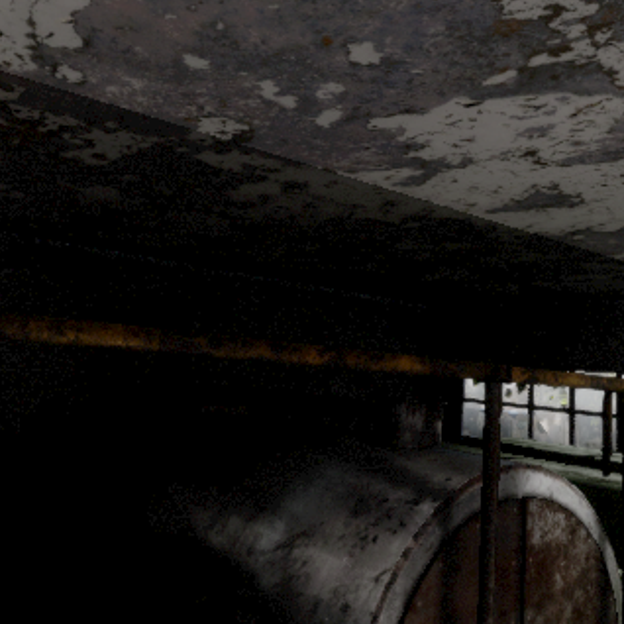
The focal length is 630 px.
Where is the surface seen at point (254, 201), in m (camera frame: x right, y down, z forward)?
(-0.91, -1.73, 9.57)

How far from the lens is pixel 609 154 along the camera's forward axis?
21.7 feet

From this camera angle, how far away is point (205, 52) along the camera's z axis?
4.98m

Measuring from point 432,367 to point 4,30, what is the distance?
4248 millimetres

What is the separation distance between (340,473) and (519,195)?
4.53 metres

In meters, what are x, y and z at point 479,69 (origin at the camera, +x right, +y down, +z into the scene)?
(1.35, -1.97, 4.98)

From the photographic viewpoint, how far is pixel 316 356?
3.83 metres

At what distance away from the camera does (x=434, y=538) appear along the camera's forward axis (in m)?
4.99

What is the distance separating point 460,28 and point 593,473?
30.7ft

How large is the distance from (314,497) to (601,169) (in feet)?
15.8

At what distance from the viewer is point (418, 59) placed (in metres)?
4.89

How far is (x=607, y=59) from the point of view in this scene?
15.4ft

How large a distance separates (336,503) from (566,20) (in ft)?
13.9

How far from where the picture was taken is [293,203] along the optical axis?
9514mm

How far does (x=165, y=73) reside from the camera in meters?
5.42

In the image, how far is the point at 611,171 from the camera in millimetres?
7158

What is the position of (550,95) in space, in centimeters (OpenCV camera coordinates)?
(205, -188, 535)
